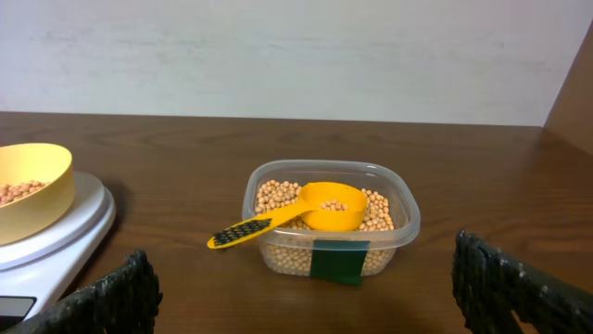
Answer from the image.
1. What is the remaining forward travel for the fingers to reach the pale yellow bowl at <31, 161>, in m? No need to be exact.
0.22 metres
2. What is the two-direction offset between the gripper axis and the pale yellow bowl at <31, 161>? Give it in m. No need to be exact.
Left 0.28 metres, down 0.06 metres
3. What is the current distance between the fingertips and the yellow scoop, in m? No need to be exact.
0.17 metres
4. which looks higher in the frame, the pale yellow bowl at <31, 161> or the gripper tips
The pale yellow bowl at <31, 161>
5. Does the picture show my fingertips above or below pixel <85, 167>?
Below
